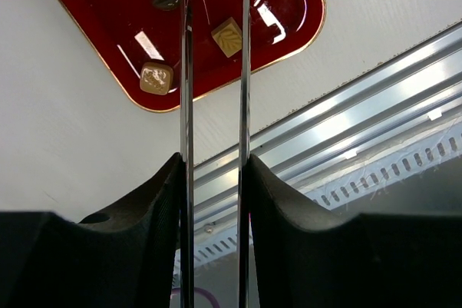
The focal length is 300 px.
If a cover slid in from the right edge of the image, would the tan cube at [157, 77] be hidden before or after the gold square? -> After.
If the tan cube at [157, 77] were pushed a little toward the right edge of the frame, would it get farther from the centre? -> No.
